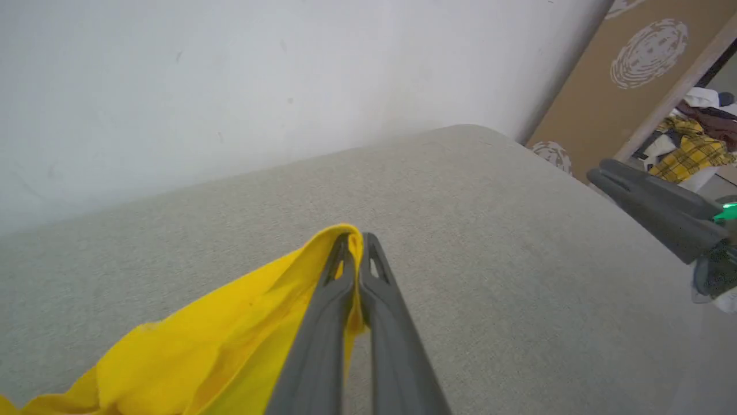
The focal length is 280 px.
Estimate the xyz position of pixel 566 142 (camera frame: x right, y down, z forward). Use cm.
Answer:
(58.3, -23.0, 80.9)

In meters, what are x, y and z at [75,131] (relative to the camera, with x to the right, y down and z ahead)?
(-0.391, -0.120, 0.358)

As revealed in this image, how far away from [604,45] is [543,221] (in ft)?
1.935

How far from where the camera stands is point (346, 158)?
46.1 centimetres

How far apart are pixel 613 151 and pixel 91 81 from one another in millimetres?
1051

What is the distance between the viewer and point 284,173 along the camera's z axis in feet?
1.340

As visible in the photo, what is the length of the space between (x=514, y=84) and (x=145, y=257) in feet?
3.021

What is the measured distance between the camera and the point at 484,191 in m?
0.450

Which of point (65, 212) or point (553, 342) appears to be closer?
point (553, 342)

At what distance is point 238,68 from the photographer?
41.4 cm

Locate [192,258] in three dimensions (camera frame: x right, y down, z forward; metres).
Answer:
(-0.175, 0.038, 0.280)

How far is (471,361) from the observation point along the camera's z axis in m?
0.252

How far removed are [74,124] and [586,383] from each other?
660mm

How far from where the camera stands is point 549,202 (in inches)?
18.22

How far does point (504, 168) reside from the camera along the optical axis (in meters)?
0.520

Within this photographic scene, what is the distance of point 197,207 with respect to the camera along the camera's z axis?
33.7 cm

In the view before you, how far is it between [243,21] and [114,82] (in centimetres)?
18.5

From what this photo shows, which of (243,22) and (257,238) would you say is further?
(243,22)

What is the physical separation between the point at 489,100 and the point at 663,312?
64.1 centimetres

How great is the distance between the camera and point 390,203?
1.264 ft

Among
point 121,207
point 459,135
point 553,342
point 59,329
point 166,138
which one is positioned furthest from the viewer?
point 459,135

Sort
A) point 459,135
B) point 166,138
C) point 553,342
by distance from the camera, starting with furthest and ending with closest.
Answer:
point 459,135 → point 166,138 → point 553,342

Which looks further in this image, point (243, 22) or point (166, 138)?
point (166, 138)
